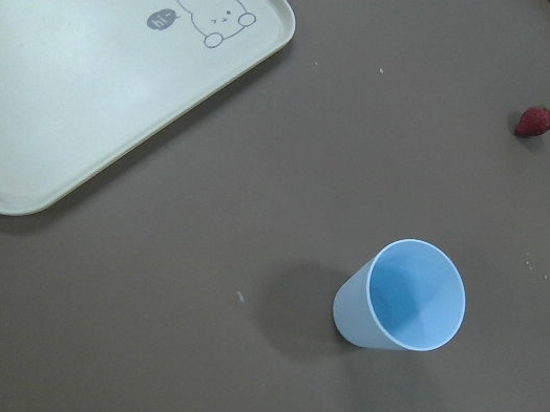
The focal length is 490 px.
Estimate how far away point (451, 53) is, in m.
0.521
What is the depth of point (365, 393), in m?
0.386
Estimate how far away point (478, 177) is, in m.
0.487
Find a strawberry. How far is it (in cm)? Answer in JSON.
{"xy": [535, 121], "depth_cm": 50.5}
